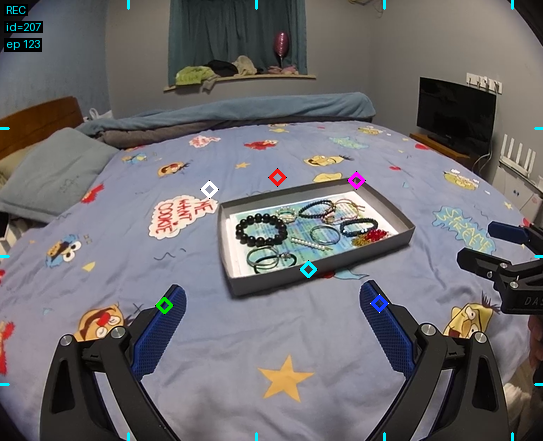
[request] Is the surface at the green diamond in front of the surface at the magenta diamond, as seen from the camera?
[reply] Yes
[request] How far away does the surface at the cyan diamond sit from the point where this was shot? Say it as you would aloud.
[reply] Twenty-seven centimetres
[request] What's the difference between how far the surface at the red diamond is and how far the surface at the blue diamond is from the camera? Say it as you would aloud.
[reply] Forty-six centimetres
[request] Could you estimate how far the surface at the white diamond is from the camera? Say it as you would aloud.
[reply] Fifty-one centimetres
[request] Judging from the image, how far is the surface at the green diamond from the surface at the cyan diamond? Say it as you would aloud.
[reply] Twenty-one centimetres
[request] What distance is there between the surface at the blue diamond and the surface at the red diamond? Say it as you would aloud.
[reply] Forty-eight centimetres
